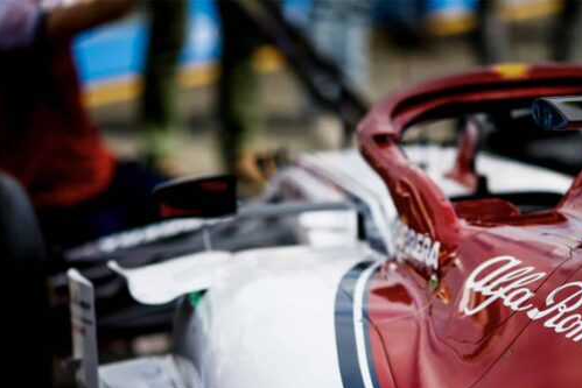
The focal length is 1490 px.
Give me the depth of the mirror housing. (Unit: cm) Answer: Maybe 347 cm.
